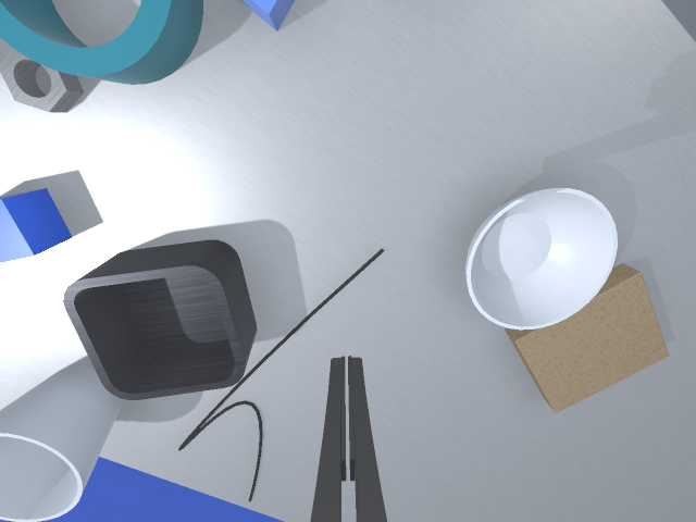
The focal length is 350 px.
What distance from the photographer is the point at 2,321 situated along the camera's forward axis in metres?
0.28

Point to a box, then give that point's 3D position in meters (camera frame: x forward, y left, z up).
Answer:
(594,343), at (0.308, -0.218, -0.073)

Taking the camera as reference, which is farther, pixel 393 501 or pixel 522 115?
pixel 393 501

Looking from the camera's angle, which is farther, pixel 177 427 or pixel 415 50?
pixel 177 427

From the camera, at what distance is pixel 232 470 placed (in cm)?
36.4

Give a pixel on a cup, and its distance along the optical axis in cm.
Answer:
(63, 429), 24.5 cm

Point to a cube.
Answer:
(29,225)

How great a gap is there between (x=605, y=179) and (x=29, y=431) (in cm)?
45.1

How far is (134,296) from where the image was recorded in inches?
10.97

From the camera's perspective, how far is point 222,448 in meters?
0.35

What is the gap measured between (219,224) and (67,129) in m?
0.11

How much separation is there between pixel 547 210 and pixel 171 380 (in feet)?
1.04

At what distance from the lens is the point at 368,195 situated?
26.4 centimetres

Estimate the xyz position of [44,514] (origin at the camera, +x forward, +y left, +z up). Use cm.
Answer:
(25.6, 22.4, -18.7)

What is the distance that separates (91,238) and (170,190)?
0.239 feet

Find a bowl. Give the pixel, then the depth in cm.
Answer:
(541, 258), 29.0 cm

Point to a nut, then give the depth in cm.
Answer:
[28,87], 21.5 cm

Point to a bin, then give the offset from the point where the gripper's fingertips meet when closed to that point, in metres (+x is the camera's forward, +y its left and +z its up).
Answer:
(165, 320), offset (0.159, 0.151, -0.010)

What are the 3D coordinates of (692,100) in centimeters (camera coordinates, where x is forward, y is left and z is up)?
(25.5, -25.2, 11.8)

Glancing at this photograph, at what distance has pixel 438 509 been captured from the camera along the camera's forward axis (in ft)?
1.35

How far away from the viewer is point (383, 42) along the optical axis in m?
0.23

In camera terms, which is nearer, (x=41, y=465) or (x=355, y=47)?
(x=355, y=47)

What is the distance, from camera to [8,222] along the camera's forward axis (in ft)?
0.71
